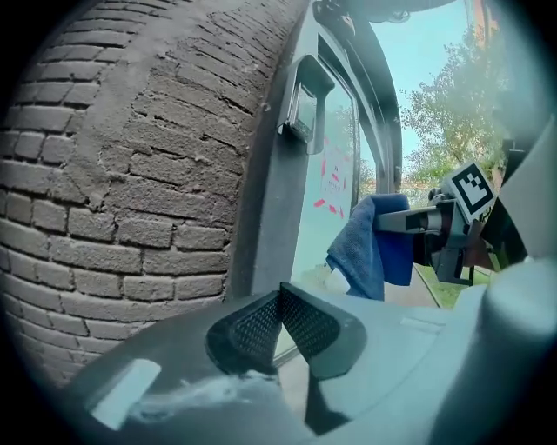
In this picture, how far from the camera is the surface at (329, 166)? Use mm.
Roughly 749 mm from the viewpoint.
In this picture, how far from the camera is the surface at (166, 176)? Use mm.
Roughly 213 mm from the viewpoint.
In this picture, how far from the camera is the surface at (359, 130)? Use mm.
Roughly 1079 mm from the viewpoint.
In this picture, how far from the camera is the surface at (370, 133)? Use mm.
Roughly 1591 mm from the viewpoint.
